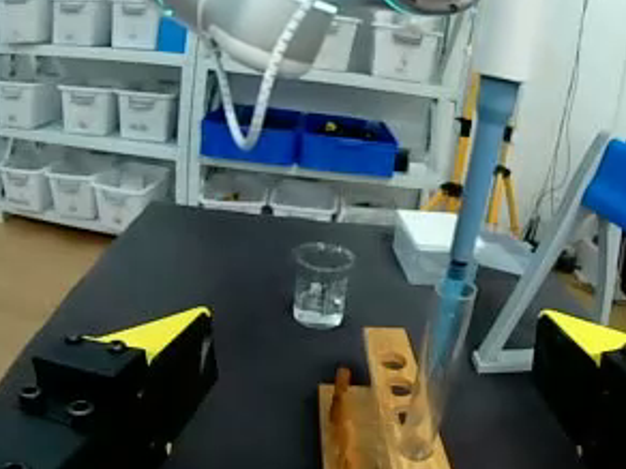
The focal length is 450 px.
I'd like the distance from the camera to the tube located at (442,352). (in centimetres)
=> Looking through the camera, the tube located at (442,352) is about 21.4 cm away.
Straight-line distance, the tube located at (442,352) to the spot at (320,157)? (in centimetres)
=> Straight-line distance, the tube located at (442,352) to the spot at (320,157): 171.7 cm.
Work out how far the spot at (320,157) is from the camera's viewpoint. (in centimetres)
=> The range from the camera to the spot at (320,157) is 188.7 cm.
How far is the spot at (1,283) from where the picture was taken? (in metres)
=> Looking through the camera, the spot at (1,283) is about 1.659 m away.
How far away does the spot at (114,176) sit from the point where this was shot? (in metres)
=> Along the camera's viewing axis, the spot at (114,176) is 2.077 m out.
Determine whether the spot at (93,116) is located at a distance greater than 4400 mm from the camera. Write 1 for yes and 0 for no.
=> 0
